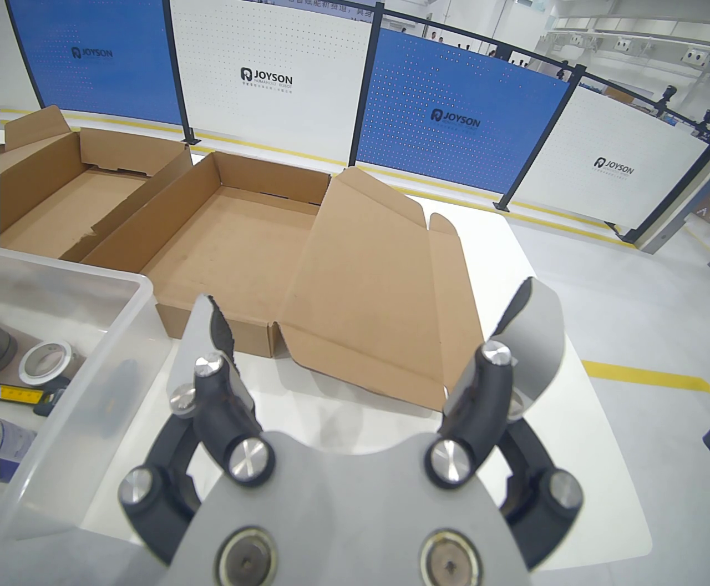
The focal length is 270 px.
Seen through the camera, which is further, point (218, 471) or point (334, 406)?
point (334, 406)

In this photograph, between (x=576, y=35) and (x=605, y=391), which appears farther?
(x=576, y=35)

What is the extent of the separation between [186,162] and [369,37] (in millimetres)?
2022

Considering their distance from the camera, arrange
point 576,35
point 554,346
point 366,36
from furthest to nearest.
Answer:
point 576,35
point 366,36
point 554,346

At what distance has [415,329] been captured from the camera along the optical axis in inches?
13.12

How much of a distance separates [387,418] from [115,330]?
25.1cm

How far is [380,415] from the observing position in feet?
0.894

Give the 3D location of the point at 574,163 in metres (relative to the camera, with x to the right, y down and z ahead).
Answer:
(1.883, -0.998, 2.140)

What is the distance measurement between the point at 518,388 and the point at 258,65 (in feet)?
8.525

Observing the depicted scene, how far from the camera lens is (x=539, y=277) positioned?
5.950ft

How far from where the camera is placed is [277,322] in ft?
0.814

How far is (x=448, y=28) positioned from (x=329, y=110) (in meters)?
1.017

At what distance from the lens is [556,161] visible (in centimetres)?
215.5

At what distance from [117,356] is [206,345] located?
168mm

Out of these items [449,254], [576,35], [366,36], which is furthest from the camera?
[576,35]

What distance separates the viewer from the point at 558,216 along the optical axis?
2509mm

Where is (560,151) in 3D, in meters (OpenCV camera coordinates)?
(1.719, -1.071, 2.098)

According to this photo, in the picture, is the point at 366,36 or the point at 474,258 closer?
the point at 474,258

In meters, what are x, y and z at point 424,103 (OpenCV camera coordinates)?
(0.551, -1.371, 2.001)

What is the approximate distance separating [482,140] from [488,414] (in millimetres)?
2595

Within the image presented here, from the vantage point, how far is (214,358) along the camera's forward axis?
0.082 meters

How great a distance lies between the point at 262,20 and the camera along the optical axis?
173.1 centimetres

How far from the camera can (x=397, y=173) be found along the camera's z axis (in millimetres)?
2424
